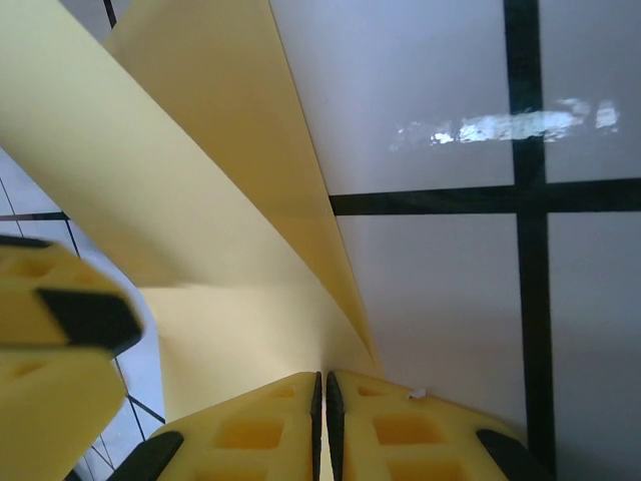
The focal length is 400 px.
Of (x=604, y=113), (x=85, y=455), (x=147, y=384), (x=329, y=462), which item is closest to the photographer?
(x=604, y=113)

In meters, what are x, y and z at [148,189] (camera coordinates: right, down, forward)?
(-0.051, -0.016, 0.118)

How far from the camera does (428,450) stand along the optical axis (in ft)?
0.190

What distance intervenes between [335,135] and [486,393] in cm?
5.2

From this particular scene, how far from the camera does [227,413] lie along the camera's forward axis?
70 mm

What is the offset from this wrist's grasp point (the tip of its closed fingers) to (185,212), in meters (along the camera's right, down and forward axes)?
(-0.039, -0.043, 0.016)

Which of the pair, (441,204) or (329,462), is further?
(329,462)

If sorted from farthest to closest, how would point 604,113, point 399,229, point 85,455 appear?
point 85,455
point 399,229
point 604,113

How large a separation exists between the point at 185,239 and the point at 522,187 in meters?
0.090

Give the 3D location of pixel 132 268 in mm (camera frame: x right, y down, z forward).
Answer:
(-68, 8, 143)

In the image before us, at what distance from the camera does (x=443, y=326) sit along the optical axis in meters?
0.069

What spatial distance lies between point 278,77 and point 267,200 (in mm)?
26

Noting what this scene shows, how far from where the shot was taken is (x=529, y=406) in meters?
0.063

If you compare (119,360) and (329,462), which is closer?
(329,462)

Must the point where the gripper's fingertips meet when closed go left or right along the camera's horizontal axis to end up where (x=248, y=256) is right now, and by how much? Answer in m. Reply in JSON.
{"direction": "left", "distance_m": 0.020}

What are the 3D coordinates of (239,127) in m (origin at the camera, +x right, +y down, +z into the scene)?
(-0.017, -0.025, 0.085)

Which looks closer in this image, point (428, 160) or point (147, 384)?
point (428, 160)

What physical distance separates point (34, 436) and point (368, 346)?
0.215 feet

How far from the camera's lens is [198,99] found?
91 millimetres

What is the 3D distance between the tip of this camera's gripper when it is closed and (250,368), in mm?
31

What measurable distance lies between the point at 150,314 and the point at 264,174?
0.097 m

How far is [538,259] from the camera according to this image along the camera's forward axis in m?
0.055

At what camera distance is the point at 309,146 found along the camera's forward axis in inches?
2.96

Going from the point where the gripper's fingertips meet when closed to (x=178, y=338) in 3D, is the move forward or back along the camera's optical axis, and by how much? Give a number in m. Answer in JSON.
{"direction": "forward", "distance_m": 0.046}

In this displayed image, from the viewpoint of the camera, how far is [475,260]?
0.061 m

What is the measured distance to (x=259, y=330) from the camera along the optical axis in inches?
4.16
